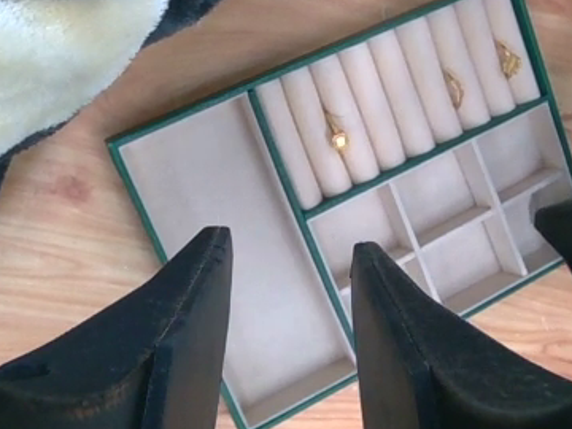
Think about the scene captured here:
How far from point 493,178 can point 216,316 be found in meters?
0.282

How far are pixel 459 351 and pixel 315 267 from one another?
26.4cm

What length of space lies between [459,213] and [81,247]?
195 millimetres

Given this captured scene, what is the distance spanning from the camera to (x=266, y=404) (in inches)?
13.77

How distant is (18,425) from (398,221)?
12.56 inches

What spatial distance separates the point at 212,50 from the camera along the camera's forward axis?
319 millimetres

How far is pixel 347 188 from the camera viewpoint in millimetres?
329

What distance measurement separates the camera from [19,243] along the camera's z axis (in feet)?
1.017

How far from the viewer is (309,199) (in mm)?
324

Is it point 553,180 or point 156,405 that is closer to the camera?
point 156,405

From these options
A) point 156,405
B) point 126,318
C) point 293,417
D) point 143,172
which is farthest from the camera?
point 293,417

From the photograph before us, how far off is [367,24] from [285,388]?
0.616 feet

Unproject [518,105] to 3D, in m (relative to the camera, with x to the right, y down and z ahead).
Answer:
(0.121, -0.057, 0.350)

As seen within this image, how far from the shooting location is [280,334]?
0.349m

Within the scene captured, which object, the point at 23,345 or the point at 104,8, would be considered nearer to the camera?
the point at 104,8

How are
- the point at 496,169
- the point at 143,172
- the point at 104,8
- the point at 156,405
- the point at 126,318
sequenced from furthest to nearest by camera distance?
the point at 496,169, the point at 143,172, the point at 104,8, the point at 126,318, the point at 156,405

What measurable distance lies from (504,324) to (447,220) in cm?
7.5

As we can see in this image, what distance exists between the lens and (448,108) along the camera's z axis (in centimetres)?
33.8

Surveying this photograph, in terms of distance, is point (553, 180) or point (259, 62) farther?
point (553, 180)

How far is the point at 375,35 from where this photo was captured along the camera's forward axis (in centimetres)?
32.0

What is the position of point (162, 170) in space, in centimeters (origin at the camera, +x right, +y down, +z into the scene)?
(-5.7, -2.1, 31.9)

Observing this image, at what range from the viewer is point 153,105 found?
1.037ft

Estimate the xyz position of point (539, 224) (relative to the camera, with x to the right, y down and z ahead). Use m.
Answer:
(0.134, 0.005, 0.362)
